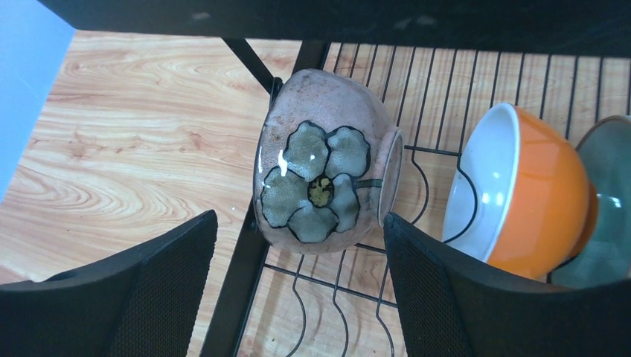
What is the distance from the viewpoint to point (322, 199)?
17.4cm

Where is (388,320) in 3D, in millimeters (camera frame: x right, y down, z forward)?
(61, 117, 259)

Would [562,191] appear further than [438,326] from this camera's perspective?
Yes

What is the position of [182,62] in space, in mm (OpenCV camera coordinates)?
(-167, -146, 408)

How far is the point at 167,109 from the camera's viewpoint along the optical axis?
39.4 centimetres

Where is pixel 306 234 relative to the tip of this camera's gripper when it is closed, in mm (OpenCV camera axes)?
(2, 14, 37)

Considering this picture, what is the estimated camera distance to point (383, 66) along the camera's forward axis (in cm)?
31.6

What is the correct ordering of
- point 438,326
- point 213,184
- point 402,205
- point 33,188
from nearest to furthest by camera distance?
1. point 438,326
2. point 402,205
3. point 213,184
4. point 33,188

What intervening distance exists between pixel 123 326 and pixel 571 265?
0.250m

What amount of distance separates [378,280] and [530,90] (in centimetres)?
20.5

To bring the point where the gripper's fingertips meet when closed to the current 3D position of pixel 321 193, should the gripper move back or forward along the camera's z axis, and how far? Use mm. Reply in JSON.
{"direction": "forward", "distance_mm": 23}

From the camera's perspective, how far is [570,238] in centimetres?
16.0

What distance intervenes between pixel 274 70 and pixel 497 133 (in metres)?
0.242

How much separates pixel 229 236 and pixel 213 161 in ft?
0.282

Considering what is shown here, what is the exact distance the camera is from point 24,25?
479mm

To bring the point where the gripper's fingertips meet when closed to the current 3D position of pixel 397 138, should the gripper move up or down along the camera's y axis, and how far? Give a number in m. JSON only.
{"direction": "up", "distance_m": 0.043}

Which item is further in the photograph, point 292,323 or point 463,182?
point 292,323

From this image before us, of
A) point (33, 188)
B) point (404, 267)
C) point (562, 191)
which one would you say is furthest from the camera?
point (33, 188)

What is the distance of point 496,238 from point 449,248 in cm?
6.9

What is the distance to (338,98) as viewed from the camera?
181 millimetres

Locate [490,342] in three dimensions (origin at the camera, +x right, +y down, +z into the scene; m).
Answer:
(0.034, 0.032, 0.061)

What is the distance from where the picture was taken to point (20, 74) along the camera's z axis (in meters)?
0.480

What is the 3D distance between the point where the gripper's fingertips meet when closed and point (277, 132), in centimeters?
5.2

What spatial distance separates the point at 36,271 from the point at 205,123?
277 mm

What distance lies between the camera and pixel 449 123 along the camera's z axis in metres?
0.281

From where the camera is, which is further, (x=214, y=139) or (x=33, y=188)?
(x=33, y=188)

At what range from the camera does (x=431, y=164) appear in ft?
0.910
